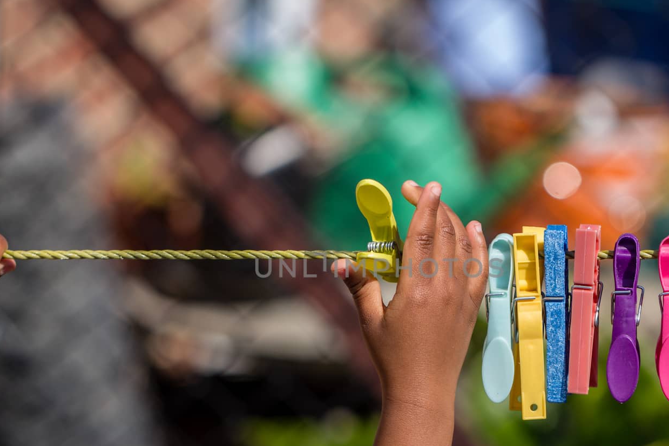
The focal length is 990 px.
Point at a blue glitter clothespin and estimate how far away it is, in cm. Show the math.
Position in the image: (555, 313)
Edges: (555, 225), (557, 401)
Span in the image = sqrt((557 - 555)^2 + (401 - 225)^2) = 176 px
Actual span ≈ 7.5 cm
Distance from the camera = focal length * actual span / span in the image = 990 * 7.5 / 176 = 42.2 cm
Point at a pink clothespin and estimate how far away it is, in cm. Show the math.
Position in the image: (584, 311)
Edges: (582, 393), (589, 225)
Span in the image = sqrt((589 - 582)^2 + (393 - 225)^2) = 168 px
Actual span ≈ 7.0 cm
Distance from the camera = focal length * actual span / span in the image = 990 * 7.0 / 168 = 41.2 cm
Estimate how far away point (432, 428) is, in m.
0.40
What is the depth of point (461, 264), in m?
0.41
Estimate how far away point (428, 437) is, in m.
0.40
